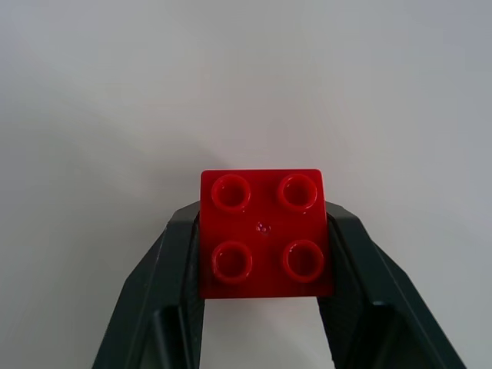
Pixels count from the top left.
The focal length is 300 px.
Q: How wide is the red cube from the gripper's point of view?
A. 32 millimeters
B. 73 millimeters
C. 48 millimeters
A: A
